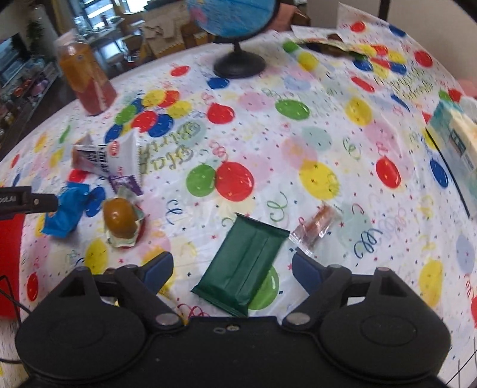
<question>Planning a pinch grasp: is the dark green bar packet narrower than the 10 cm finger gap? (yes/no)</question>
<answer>yes</answer>
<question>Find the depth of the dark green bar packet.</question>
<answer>~18.6 cm</answer>
